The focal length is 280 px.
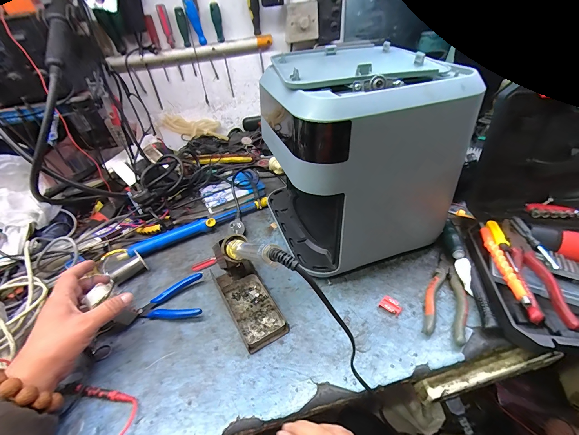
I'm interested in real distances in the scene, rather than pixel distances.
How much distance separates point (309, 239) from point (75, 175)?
62.0cm

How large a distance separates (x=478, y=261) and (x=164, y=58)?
86.2 centimetres

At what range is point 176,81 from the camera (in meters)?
0.817

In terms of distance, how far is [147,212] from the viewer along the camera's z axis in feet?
2.085

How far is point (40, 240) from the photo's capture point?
1.808 feet

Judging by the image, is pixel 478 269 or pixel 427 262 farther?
pixel 427 262

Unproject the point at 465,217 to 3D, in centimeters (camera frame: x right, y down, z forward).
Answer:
(35.8, 0.1, 57.4)

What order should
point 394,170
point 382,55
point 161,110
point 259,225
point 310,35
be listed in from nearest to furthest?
point 394,170
point 382,55
point 259,225
point 310,35
point 161,110

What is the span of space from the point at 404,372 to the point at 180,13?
2.874 feet

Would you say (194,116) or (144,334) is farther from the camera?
(194,116)

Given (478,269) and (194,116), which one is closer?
(478,269)

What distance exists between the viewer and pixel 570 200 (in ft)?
1.654

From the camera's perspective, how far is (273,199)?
66.0 centimetres

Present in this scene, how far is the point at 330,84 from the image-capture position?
0.360 metres

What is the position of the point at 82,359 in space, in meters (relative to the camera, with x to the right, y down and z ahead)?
(-0.306, 0.210, 0.417)

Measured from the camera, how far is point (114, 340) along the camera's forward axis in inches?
17.36

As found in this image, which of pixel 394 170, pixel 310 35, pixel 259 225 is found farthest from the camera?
pixel 310 35

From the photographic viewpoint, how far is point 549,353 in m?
0.404

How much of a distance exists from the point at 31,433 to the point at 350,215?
46.5 cm

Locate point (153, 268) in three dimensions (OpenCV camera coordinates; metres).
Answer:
(-0.269, 0.102, 0.558)

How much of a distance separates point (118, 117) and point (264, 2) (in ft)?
1.455

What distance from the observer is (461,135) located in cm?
39.5

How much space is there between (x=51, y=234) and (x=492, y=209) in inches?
34.62
